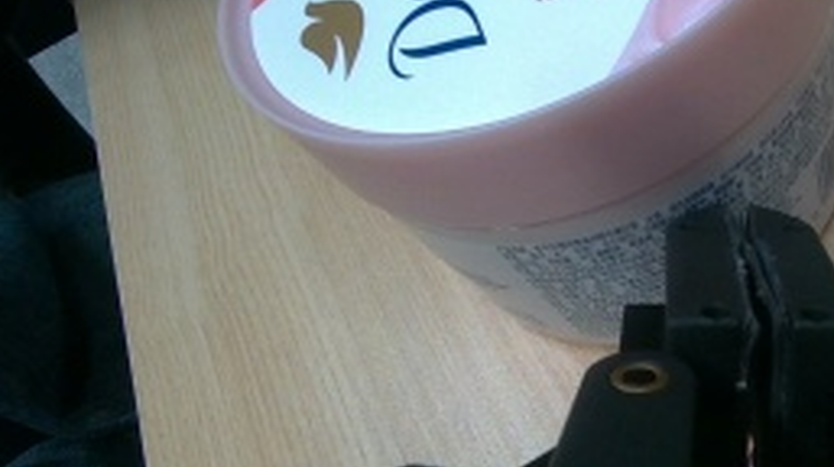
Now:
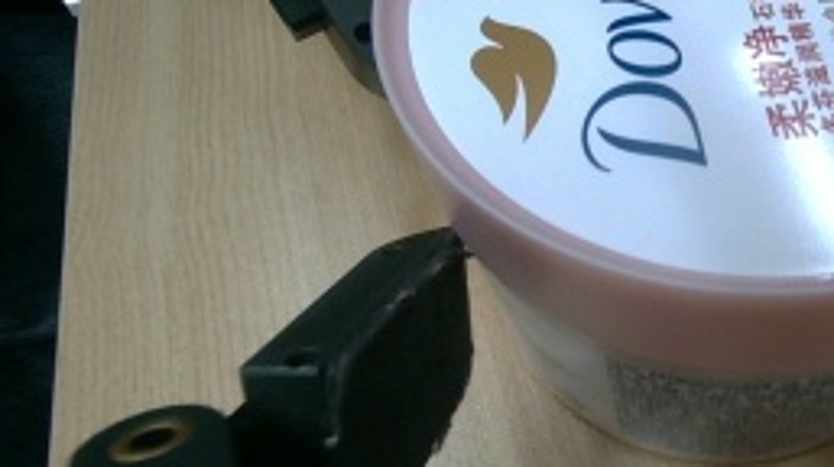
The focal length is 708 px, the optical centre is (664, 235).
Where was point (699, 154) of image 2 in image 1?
[480, 37]
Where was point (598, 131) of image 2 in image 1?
[400, 51]
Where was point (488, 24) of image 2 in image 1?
[310, 7]
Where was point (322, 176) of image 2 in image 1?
[308, 210]
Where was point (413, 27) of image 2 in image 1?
[255, 32]
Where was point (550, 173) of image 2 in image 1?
[367, 95]
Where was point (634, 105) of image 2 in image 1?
[426, 21]
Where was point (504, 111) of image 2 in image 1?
[329, 65]
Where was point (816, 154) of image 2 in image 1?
[573, 1]
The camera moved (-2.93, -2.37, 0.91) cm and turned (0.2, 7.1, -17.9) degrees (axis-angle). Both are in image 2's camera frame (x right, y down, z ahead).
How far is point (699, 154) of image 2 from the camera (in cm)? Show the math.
Match in image 1: (480, 37)
Lens distortion: small
Corrected for the turn = (480, 37) rotated by (-0.2, -7.1, 17.9) degrees = (458, -30)
Shift in x = 458 - 699 = -241 px
Pixels from centre = 458 - 664 = -206 px
Depth = (focal length · move right - pixels from centre · move ahead) / shift = (708 · (-2.93) - (-206) · 0.91) / (-241) = (-2074.44 - (-187.46)) / (-241) = -1886.98 / (-241) = 7.8 cm
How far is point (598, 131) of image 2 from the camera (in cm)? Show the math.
Match in image 1: (400, 51)
Lens distortion: small
Corrected for the turn = (400, 51) rotated by (-0.2, -7.1, 17.9) degrees = (371, -45)
Shift in x = 371 - 598 = -227 px
Pixels from centre = 371 - 664 = -293 px
Depth = (focal length · move right - pixels from centre · move ahead) / shift = (708 · (-2.93) - (-293) · 0.91) / (-227) = (-2074.44 - (-266.63)) / (-227) = -1807.81 / (-227) = 8.0 cm
